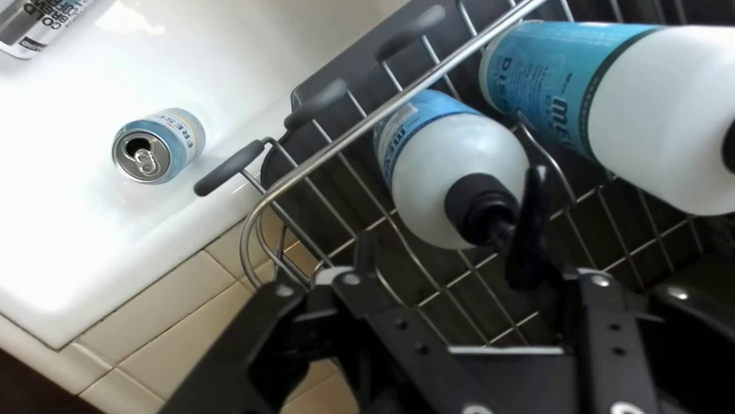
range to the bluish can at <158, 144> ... 16 inches
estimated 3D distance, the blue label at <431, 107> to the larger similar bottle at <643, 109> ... 4 inches
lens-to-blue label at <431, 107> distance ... 9 inches
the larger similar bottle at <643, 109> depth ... 6 inches
